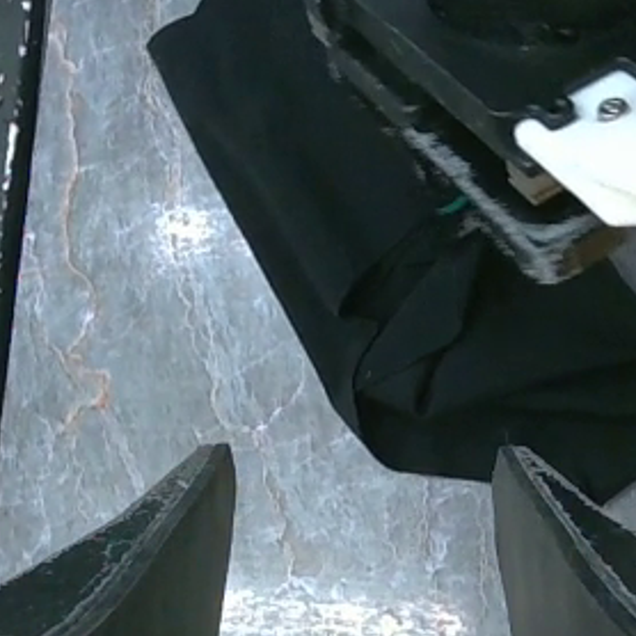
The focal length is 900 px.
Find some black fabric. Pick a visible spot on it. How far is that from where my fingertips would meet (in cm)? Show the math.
Where the fingertips would meet: pixel (364, 479), depth: about 14.9 cm
Black fabric: pixel (449, 358), depth: about 28.6 cm
Ahead = object depth - fingertip depth = 28.6 - 14.9 = 13.7 cm
Right of the fingertips: about 2.5 cm
Down from the fingertips: about -2.0 cm
Distance = sqrt(ahead^2 + right^2 + down^2) = sqrt(13.7^2 + 2.5^2 + (-2.0)^2) = 14.1 cm
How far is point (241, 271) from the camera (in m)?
0.317
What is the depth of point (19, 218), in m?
0.339
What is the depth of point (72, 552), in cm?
10.3
